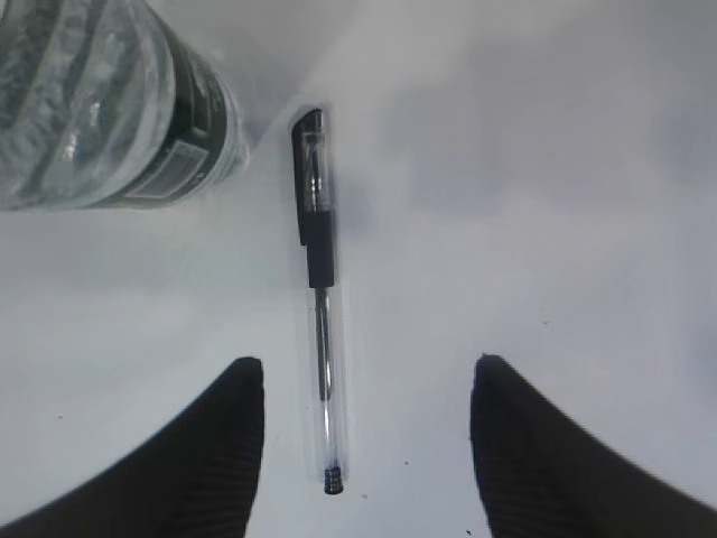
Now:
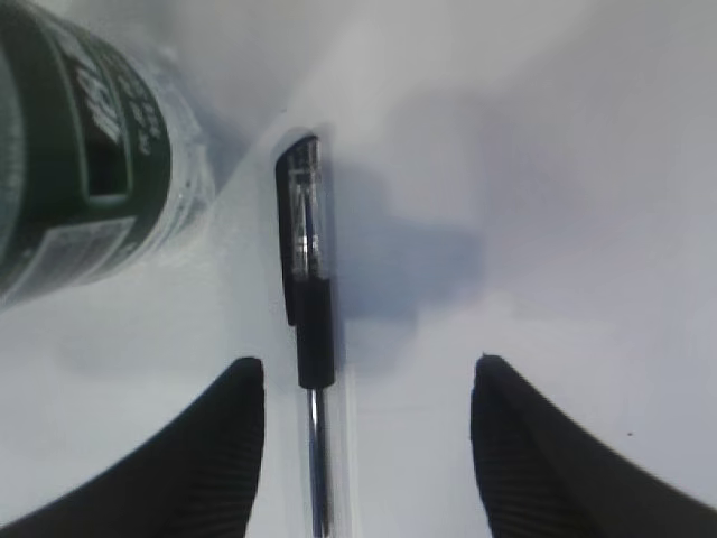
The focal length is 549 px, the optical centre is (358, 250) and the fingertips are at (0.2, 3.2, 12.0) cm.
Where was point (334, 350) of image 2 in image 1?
[334, 260]
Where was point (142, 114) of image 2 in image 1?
[212, 85]
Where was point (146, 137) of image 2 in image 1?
[215, 100]
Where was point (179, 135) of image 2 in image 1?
[230, 105]
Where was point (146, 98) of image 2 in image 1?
[212, 78]
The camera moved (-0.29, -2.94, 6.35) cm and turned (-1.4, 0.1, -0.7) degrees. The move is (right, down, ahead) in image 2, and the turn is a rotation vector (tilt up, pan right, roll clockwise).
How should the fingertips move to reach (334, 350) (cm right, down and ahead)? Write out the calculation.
Same point in image 1: (334, 260)
Lens distortion: small
Corrected for the turn = (334, 260) rotated by (1.4, -0.1, 0.7) degrees = (333, 246)
Parallax in y = 246 - 350 = -104 px
Pixels from centre = 246 - 250 = -4 px
Depth = (focal length · move down - pixels from centre · move ahead) / parallax = (549 · (-2.94) - (-4) · 6.35) / (-104) = (-1614.06 - (-25.4)) / (-104) = -1588.66 / (-104) = 15.3 cm
Right of the camera = (x - centre x) · depth / focal length = (334 - 358) · 15.3 / 549 = -0.7 cm
Down from the camera = (y - centre y) · depth / focal length = (350 - 250) · 15.3 / 549 = 2.8 cm
Offset = (right, down, depth) - fingertips = (-0.7, 2.8, 15.3) - (0.2, 3.2, 12.0) = (-0.9, -0.4, 3.3) cm
Is that point where the fingertips would close? no
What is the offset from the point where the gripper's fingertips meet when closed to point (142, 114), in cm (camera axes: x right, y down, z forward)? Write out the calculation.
Same point in image 1: (212, 85)
Lens distortion: small
Corrected for the turn = (212, 85) rotated by (1.4, -0.1, 0.7) degrees = (212, 68)
Parallax in x = 212 - 142 = 70 px
Pixels from centre = 212 - 358 = -146 px
Depth = (focal length · move right - pixels from centre · move ahead) / parallax = (549 · (-0.29) - (-146) · 6.35) / 70 = (-159.21 - (-927.1)) / 70 = 767.89 / 70 = 11.0 cm
Right of the camera = (x - centre x) · depth / focal length = (142 - 358) · 11.0 / 549 = -4.3 cm
Down from the camera = (y - centre y) · depth / focal length = (114 - 250) · 11.0 / 549 = -2.7 cm
Offset = (right, down, depth) - fingertips = (-4.3, -2.7, 11.0) - (0.2, 3.2, 12.0) = (-4.5, -5.9, -1.0) cm
Is that point where the fingertips would close? no
